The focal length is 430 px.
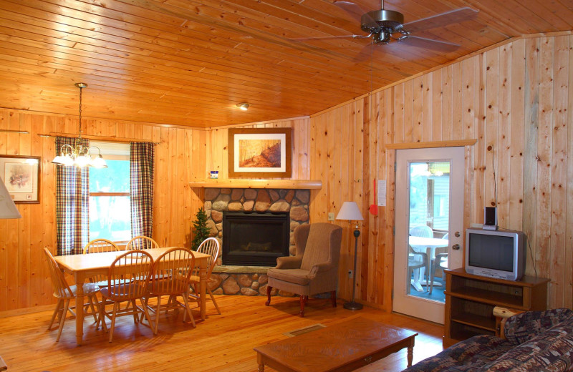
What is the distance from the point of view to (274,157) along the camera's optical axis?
252 inches

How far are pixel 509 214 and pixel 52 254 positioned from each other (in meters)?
5.36

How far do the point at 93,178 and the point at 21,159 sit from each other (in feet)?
2.95

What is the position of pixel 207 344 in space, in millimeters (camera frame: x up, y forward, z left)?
(-1561, 4195, 779)

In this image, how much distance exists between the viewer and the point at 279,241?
21.2 feet

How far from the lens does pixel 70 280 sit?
555 centimetres

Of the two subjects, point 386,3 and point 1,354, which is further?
point 1,354

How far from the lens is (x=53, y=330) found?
4570 millimetres

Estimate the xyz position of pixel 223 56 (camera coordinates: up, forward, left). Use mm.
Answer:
(1151, 3797, 558)

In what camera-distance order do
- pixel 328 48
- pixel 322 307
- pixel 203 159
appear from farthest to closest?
pixel 203 159
pixel 322 307
pixel 328 48

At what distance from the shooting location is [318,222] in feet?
20.3

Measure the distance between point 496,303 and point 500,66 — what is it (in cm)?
233

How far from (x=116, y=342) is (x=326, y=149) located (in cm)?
359

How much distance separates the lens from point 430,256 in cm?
488

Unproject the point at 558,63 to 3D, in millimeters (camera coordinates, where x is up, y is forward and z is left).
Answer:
(1134, 3938, -2510)

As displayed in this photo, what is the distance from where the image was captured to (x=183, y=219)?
6559mm

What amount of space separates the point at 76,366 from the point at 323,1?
3556 mm

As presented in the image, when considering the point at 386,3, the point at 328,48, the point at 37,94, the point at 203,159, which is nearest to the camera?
the point at 386,3

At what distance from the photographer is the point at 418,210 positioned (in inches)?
197

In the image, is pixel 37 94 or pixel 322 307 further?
pixel 322 307

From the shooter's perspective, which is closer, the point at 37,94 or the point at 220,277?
the point at 37,94

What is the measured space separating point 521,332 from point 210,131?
5093 millimetres

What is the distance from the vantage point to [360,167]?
18.5 ft
